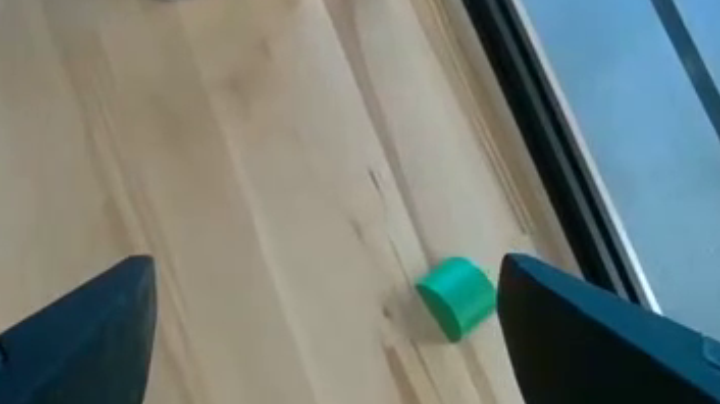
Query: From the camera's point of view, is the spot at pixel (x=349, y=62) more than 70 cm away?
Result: nope
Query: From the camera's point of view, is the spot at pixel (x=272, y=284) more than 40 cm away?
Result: nope
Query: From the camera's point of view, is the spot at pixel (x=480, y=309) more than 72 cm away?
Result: nope
